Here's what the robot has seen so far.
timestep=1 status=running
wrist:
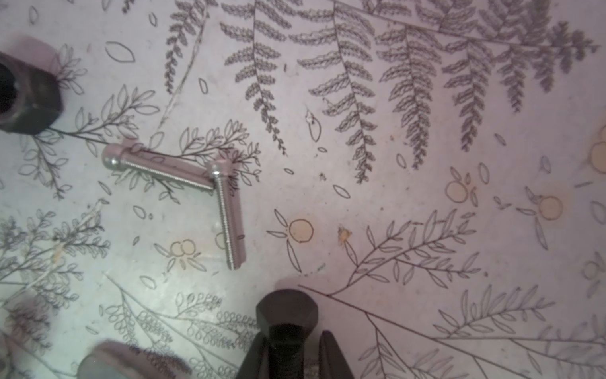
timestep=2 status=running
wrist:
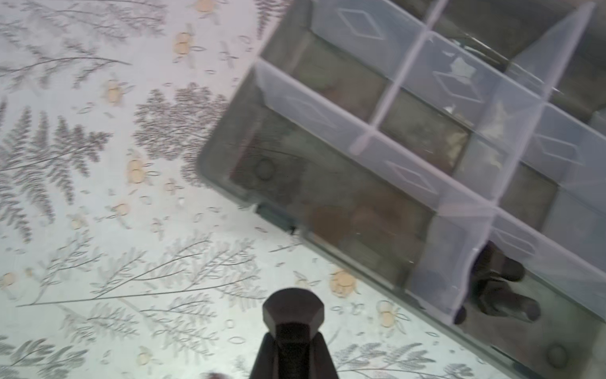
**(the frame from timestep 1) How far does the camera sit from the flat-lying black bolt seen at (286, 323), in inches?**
3.3

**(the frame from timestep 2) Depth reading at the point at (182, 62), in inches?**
8.1

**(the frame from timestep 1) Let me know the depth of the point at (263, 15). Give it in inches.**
3.6

